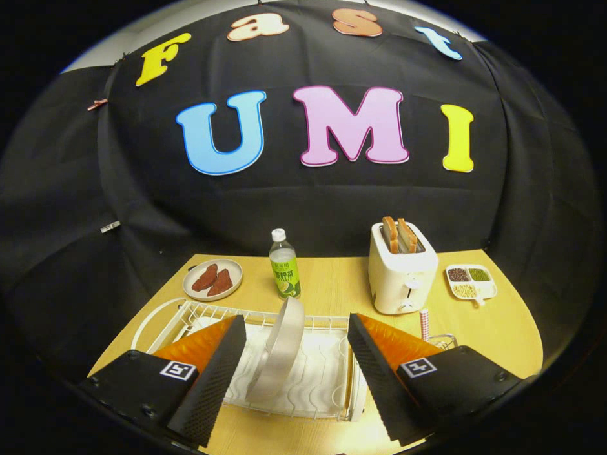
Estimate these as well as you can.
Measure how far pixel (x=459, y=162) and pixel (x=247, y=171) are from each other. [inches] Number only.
29.3
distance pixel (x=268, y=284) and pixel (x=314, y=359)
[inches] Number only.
11.4
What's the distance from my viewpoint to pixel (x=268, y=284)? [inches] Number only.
22.5
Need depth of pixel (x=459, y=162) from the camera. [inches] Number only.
22.6
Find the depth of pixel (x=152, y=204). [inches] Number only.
28.5
